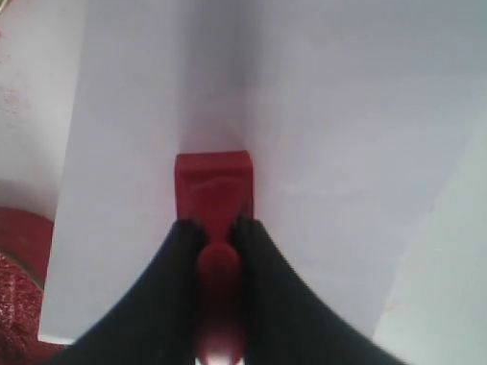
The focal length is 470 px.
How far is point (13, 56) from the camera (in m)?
0.163
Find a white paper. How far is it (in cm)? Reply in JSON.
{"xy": [338, 49], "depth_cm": 12.7}
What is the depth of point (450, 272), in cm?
14.3
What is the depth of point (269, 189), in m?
0.152
